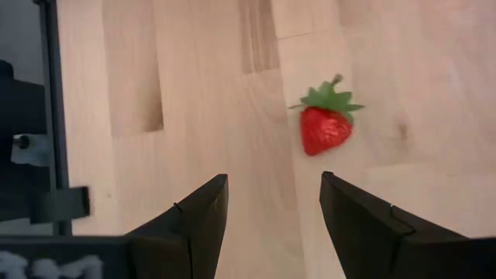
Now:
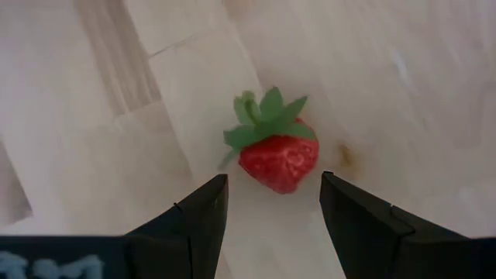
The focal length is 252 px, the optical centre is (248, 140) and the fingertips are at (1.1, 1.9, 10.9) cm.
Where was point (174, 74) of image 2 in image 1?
[292, 54]
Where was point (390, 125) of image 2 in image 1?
[438, 116]
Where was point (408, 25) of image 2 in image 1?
[467, 52]
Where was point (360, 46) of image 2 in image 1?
[428, 59]
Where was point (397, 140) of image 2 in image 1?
[442, 127]
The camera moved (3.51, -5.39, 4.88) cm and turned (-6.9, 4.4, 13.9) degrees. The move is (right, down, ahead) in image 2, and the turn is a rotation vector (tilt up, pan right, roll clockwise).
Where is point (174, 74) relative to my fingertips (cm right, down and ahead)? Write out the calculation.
Match in image 1: (292, 54)
Lens distortion: small
Corrected for the turn = (292, 54) rotated by (6.9, -4.4, -13.9) degrees = (248, 13)
Disparity in x = 248 - 174 = 74 px
Pixels from centre = 248 - 248 = 0 px
Depth = (focal length * move right - pixels from centre * move ahead) / disparity = (252 * 3.51 - 0 * 4.88) / 74 = (884.52 - 0) / 74 = 884.52 / 74 = 12.0 cm
Right of the camera = (x - centre x) * depth / focal length = (174 - 248) * 12.0 / 252 = -3.5 cm
Down from the camera = (y - centre y) * depth / focal length = (74 - 140) * 12.0 / 252 = -3.1 cm
From the fingertips = (right, down, depth) - fingertips = (-3.5, -3.1, 12.0) - (1.1, 1.9, 10.9) = (-4.6, -5.0, 1.1) cm
Between the fingers? no
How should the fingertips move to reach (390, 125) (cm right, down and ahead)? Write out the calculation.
Match in image 1: (438, 116)
Lens distortion: small
Corrected for the turn = (438, 116) rotated by (6.9, -4.4, -13.9) degrees = (400, 45)
Disparity in y = 45 - 125 = -80 px
Pixels from centre = 45 - 140 = -95 px
Depth = (focal length * move down - pixels from centre * move ahead) / disparity = (252 * (-5.39) - (-95) * 4.88) / (-80) = (-1358.28 - (-463.6)) / (-80) = -894.68 / (-80) = 11.2 cm
Right of the camera = (x - centre x) * depth / focal length = (390 - 248) * 11.2 / 252 = 6.3 cm
Down from the camera = (y - centre y) * depth / focal length = (125 - 140) * 11.2 / 252 = -0.7 cm
From the fingertips = (right, down, depth) - fingertips = (6.3, -0.7, 11.2) - (1.1, 1.9, 10.9) = (5.2, -2.6, 0.3) cm
Between the fingers? no
